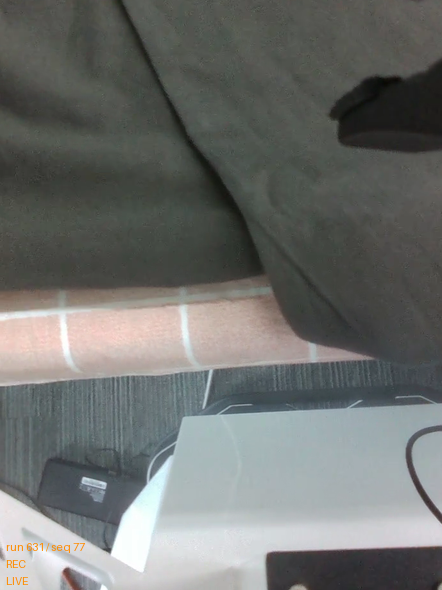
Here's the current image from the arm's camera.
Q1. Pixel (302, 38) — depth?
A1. 234 mm.

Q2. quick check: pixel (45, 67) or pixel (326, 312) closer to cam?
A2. Pixel (326, 312).

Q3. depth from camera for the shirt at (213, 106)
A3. 236 mm.

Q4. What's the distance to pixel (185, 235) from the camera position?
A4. 229 mm.

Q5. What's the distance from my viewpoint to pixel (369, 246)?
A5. 216 mm.

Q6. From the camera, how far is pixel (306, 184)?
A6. 224 mm.

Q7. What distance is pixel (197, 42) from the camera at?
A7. 241 mm.

